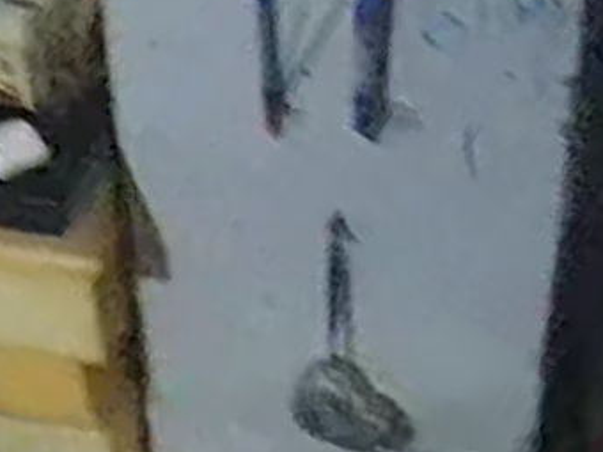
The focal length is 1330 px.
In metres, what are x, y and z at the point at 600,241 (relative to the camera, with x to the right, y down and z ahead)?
(0.213, 0.011, 0.956)

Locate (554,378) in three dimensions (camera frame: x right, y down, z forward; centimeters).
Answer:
(19.3, 11.6, 102.9)

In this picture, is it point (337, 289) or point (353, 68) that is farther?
point (337, 289)

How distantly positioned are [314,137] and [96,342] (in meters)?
0.247

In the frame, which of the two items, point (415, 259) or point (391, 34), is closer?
point (391, 34)

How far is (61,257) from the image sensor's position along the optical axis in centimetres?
98.1

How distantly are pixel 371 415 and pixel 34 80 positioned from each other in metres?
0.360

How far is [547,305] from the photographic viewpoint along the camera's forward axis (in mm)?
990

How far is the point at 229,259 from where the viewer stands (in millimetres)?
995

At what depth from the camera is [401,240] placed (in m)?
0.960

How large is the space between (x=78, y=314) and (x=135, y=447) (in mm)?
152

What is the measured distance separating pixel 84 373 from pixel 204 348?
96 millimetres

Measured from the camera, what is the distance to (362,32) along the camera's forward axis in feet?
2.809

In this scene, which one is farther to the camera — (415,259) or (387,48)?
(415,259)

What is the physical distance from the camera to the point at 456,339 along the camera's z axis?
1012mm

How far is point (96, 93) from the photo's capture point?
0.930 m

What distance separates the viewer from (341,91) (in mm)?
874

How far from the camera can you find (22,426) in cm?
108.7

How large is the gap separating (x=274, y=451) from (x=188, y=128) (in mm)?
306

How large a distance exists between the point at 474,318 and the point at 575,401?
0.362ft

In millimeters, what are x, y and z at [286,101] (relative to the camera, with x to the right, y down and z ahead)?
(-10, -84, 891)
